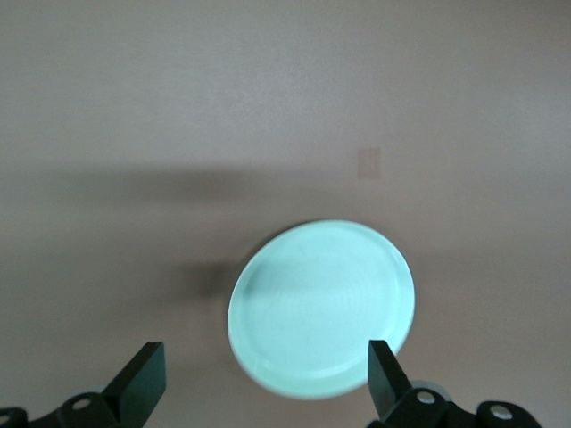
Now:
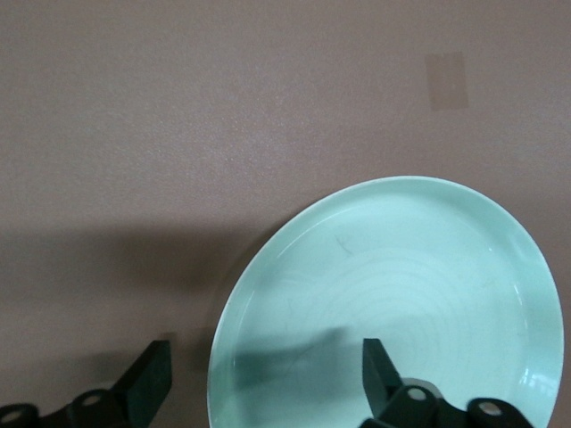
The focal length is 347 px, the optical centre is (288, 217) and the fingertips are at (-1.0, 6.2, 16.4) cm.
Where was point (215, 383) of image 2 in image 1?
[234, 294]
